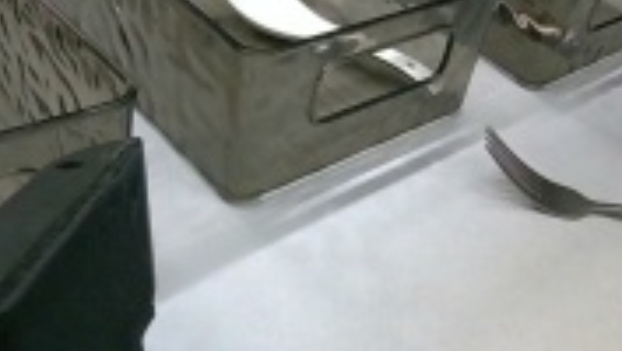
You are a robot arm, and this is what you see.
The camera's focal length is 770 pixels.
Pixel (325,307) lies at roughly 291 mm from the camera.
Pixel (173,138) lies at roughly 344 mm from the camera.
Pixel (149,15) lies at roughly 322 mm from the camera.
